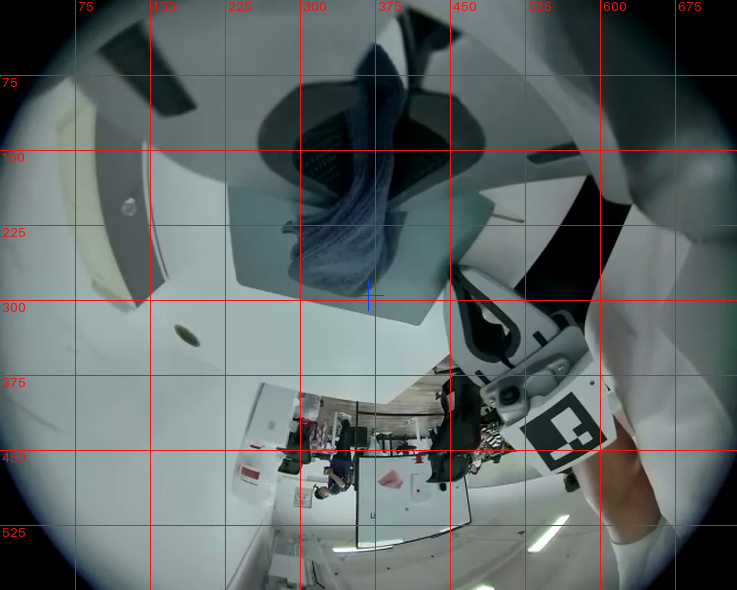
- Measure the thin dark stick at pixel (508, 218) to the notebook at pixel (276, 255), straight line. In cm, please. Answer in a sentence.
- The notebook at pixel (276, 255) lies at a distance from the thin dark stick at pixel (508, 218) of about 22.6 cm.
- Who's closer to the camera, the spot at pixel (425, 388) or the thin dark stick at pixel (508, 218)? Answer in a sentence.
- Comparing the spot at pixel (425, 388) and the thin dark stick at pixel (508, 218), the smaller distance from the camera belongs to the thin dark stick at pixel (508, 218).
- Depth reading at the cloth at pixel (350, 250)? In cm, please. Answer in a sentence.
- From the lens, the cloth at pixel (350, 250) is about 9.8 cm away.
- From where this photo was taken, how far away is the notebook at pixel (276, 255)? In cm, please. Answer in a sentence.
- Along the camera's viewing axis, the notebook at pixel (276, 255) is 15.0 cm out.
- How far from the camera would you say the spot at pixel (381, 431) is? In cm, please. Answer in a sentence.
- From the viewpoint of this photo, the spot at pixel (381, 431) is 334.9 cm away.
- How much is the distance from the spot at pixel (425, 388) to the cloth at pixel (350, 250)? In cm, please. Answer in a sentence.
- The distance separating the spot at pixel (425, 388) and the cloth at pixel (350, 250) is roughly 242.1 cm.
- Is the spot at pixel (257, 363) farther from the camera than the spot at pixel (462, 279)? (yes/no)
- yes
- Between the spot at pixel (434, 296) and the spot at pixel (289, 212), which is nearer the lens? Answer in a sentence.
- Comparing the spot at pixel (289, 212) with the spot at pixel (434, 296), the nearer to the camera is the spot at pixel (289, 212).
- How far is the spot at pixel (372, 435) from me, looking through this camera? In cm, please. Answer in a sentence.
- From where the picture was taken, the spot at pixel (372, 435) is about 319.2 cm away.
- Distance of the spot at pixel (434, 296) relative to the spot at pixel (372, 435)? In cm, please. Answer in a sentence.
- A string stretched from the spot at pixel (372, 435) to the spot at pixel (434, 296) would measure 421.9 cm.
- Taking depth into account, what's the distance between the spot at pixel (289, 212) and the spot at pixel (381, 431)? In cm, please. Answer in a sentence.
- The distance from the spot at pixel (289, 212) to the spot at pixel (381, 431) is 446.5 cm.
